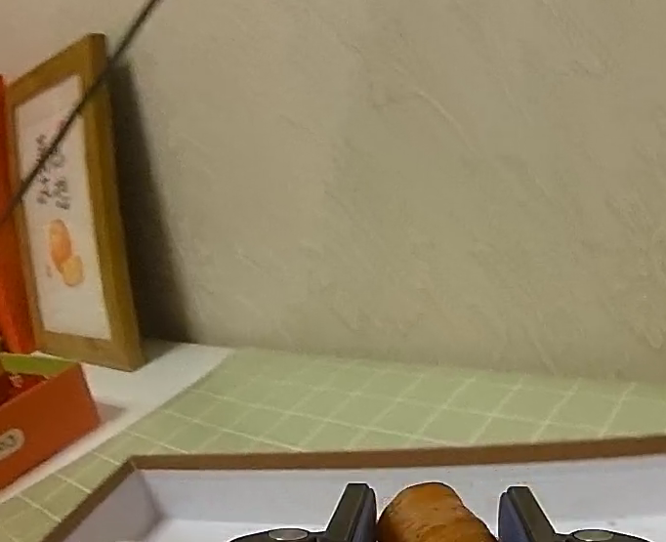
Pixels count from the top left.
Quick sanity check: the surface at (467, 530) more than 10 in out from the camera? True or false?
False

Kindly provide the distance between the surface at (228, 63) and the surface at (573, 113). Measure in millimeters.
I get 320 mm.

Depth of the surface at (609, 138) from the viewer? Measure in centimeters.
Maybe 43.1 cm.

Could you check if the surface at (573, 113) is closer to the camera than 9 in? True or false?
False

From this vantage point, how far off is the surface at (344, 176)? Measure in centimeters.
Looks like 58.3 cm.

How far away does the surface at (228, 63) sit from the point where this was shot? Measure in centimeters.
Roughly 62.8 cm from the viewpoint.

